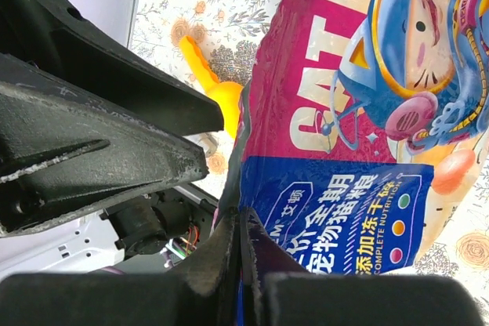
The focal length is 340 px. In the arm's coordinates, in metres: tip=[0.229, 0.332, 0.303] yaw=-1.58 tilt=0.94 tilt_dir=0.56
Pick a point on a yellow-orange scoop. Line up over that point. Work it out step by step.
Yellow-orange scoop: at (222, 91)
Where the gripper would land: (269, 205)
Error right in the image ≈ -0.217 m
Error up in the image ≈ 0.088 m
Image right, in the arm's axes = (cos(yaw), sin(yaw)) = (cos(-1.58), sin(-1.58)) = (-0.009, -1.000)
Image up, in the arm's axes = (-sin(yaw), cos(yaw)) = (1.000, -0.009)
Move = error right · image right + error up · image up = -0.217 · (-0.009, -1.000) + 0.088 · (1.000, -0.009) = (0.090, 0.216) m
Goal = tip + move = (0.229, 0.332) + (0.090, 0.216) = (0.319, 0.548) m
Length of the move = √(0.090² + 0.216²) = 0.234 m
Lined up already (within 0.02 m)? 0.234 ≥ 0.02, so no
